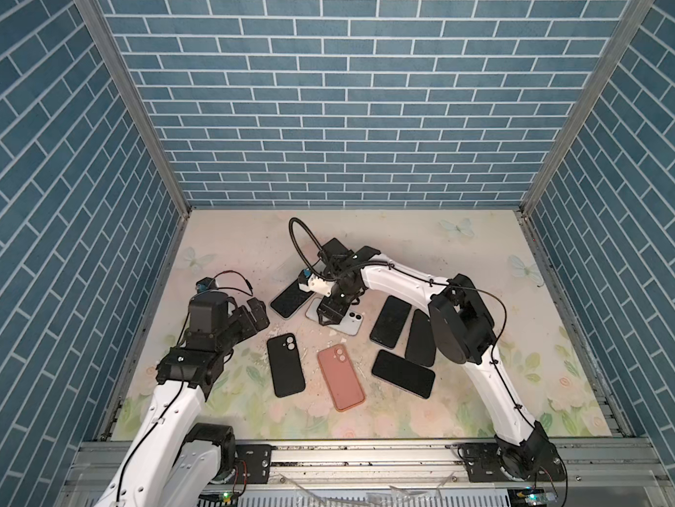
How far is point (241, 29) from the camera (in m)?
0.835
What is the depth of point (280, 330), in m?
0.951
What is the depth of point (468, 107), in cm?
98.5
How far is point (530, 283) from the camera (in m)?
1.056
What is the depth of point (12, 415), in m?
0.614
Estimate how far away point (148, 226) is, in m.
1.054
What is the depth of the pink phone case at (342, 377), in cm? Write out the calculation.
Endpoints: (332, 347), (352, 407)
Real size ≈ 14.8 cm
Size in the image = √((352 - 332)² + (407 - 347)²) = 63 px
Focal length ≈ 360 px
Distance = focal length · real size / size in the image = 360 · 14.8 / 63 = 84.6 cm
